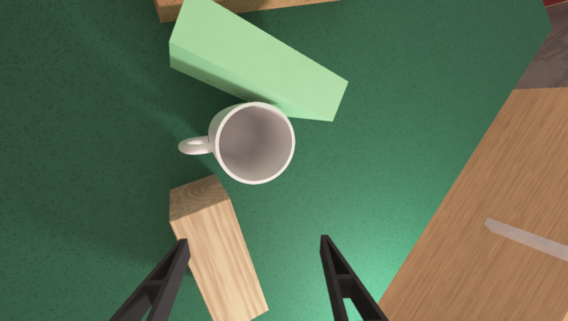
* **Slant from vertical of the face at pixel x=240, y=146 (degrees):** 90 degrees
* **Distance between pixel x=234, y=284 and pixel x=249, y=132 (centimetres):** 18.5 cm
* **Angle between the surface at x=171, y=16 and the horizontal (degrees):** 90 degrees
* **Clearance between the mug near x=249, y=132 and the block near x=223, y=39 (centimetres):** 0.5 cm
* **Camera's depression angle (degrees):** 64 degrees
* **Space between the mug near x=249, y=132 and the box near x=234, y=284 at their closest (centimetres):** 1.8 cm
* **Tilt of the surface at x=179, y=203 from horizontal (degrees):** 90 degrees
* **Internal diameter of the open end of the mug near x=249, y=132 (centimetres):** 7.6 cm
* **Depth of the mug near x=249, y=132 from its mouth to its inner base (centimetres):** 9.4 cm
